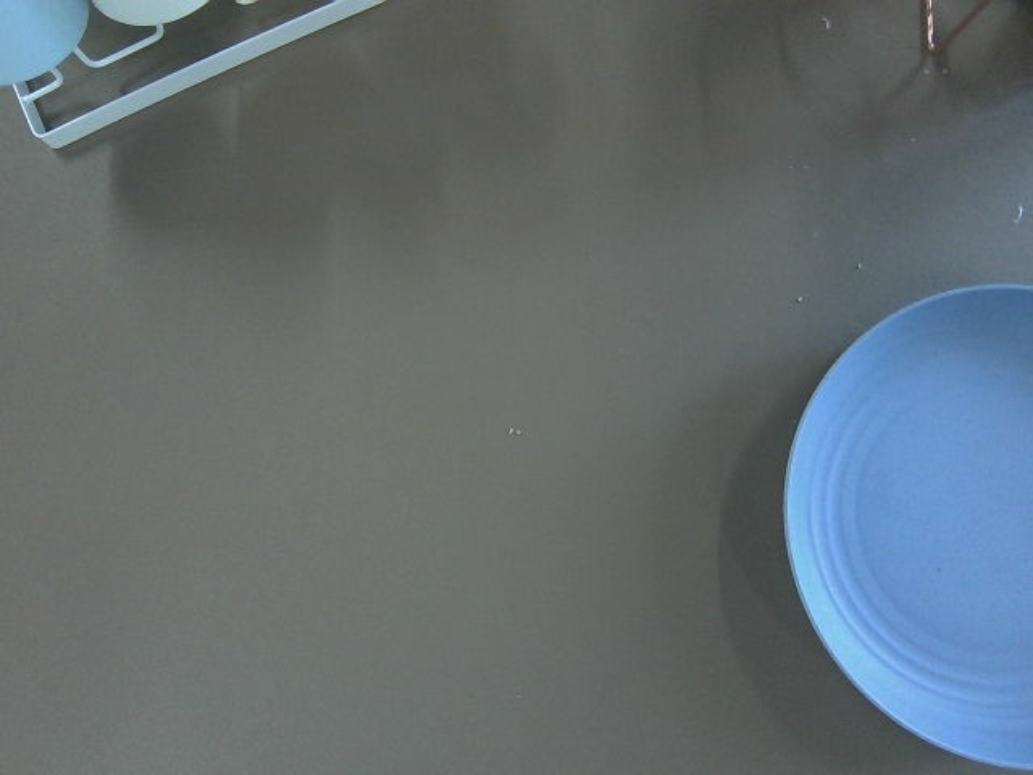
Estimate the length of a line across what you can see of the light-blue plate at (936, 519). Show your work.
True span ≈ 19.9 cm
Opposite edges: (907, 305), (907, 730)
Span in the image = 730 - 305 = 425 px
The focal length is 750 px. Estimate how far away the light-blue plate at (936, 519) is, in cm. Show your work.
Depth = focal length * true span / span in the image = 750 * 19.9 / 425 = 35.1 cm
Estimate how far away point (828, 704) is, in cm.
36.6
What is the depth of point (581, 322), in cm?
39.3
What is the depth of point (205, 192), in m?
0.405
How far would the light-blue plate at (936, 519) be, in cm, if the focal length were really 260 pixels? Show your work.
Depth = focal length * true span / span in the image = 260 * 19.9 / 425 = 12.2 cm
